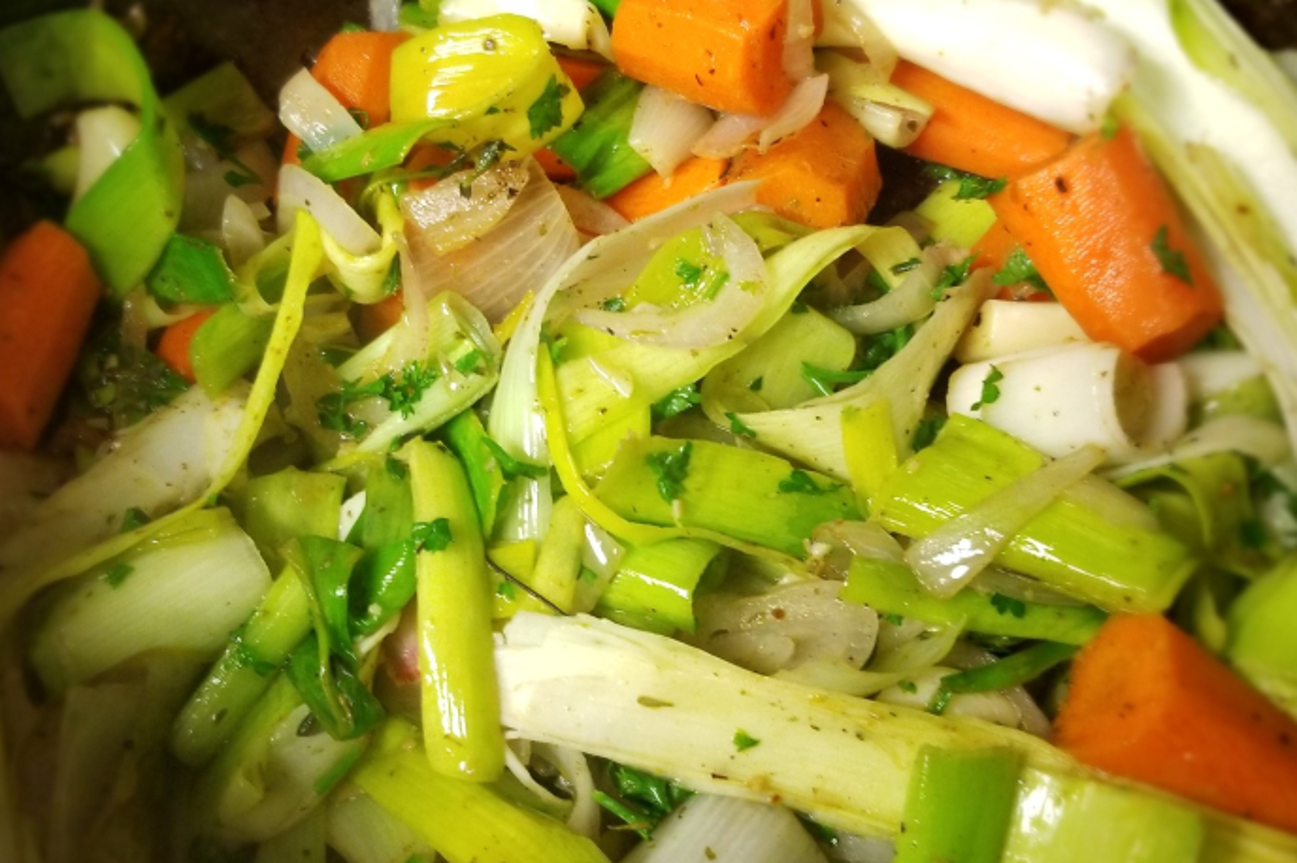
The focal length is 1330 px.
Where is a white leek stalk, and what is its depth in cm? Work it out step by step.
Position in the image: (1075, 400)
Endpoints: (947, 389), (1186, 409)
Apparent size = √((1186 − 947)² + (409 − 389)²) = 240 px
True size ≈ 3.2 cm
Depth = focal length × true size ÷ apparent size = 1330 × 3.2 ÷ 240 = 17.7 cm
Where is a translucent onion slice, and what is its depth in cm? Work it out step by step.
Position in the image: (994, 524)
Endpoints: (920, 577), (1098, 449)
Apparent size = √((1098 − 920)² + (577 − 449)²) = 219 px
True size ≈ 2.8 cm
Depth = focal length × true size ÷ apparent size = 1330 × 2.8 ÷ 219 = 17.0 cm
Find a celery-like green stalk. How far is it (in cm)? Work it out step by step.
Position in the image: (453, 622)
Endpoints: (434, 445), (472, 781)
Apparent size = √((472 − 434)² + (781 − 445)²) = 338 px
True size ≈ 4.7 cm
Depth = focal length × true size ÷ apparent size = 1330 × 4.7 ÷ 338 = 18.5 cm
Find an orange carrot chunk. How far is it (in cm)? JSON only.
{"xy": [1190, 728], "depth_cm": 16.0}
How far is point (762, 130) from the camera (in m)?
0.194
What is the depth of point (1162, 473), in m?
0.170
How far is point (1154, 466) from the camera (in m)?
0.172
